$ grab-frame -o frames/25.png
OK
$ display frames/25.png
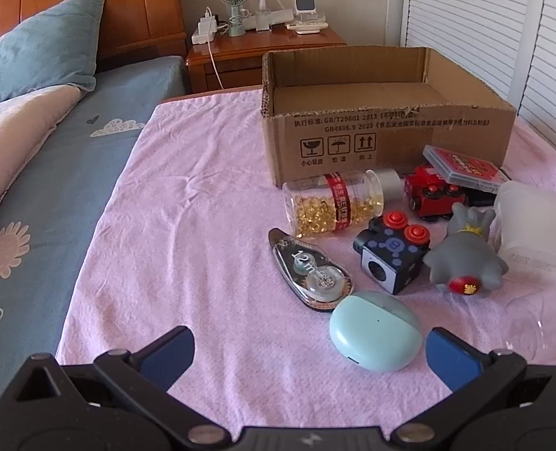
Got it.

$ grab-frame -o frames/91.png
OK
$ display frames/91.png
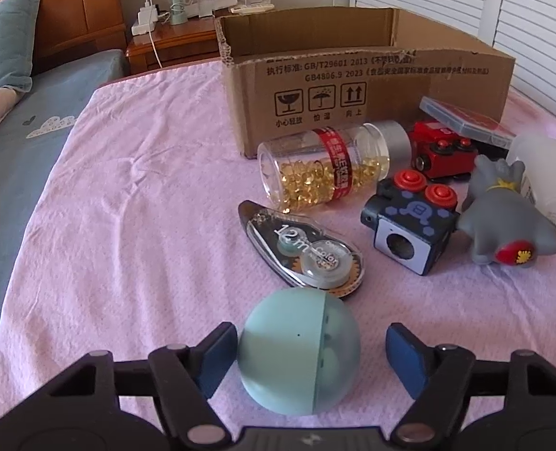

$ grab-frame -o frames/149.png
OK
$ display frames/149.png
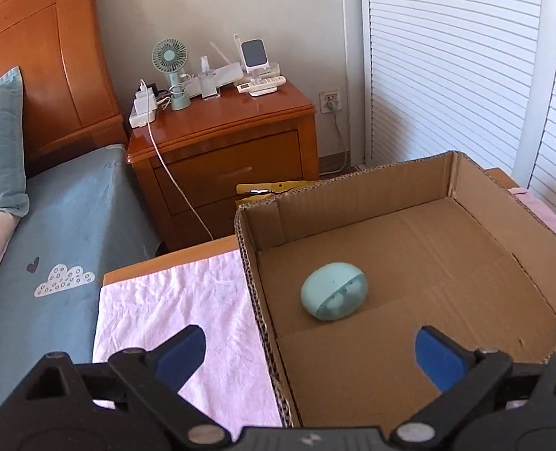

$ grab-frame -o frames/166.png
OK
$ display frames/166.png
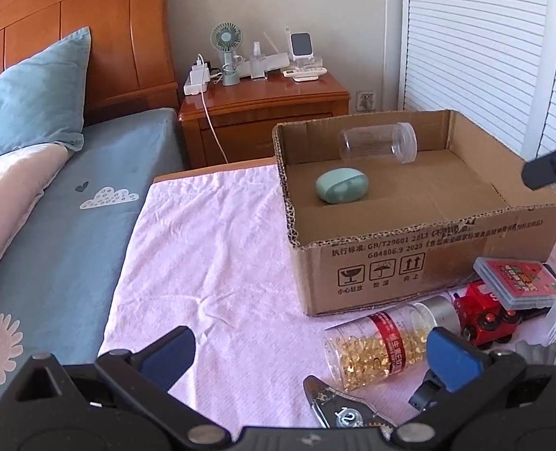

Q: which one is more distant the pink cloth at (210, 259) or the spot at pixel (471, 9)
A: spot at pixel (471, 9)
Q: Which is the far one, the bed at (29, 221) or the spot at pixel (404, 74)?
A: spot at pixel (404, 74)
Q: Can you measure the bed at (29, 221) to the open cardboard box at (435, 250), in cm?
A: 74.3
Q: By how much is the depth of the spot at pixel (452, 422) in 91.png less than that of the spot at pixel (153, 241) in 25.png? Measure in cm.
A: 25.0
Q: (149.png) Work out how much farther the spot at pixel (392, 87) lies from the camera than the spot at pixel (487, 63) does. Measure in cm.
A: 45.3
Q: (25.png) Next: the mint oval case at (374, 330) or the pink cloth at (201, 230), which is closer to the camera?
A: mint oval case
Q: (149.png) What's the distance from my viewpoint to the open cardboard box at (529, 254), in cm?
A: 26.9
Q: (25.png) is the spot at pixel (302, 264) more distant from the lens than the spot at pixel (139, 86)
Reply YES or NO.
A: NO
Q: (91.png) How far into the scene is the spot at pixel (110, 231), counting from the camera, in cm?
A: 22.3
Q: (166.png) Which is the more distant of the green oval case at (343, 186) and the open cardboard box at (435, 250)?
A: green oval case
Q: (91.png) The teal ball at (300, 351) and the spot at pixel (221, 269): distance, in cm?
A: 8.4
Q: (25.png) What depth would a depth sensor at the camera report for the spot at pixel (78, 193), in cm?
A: 52.8
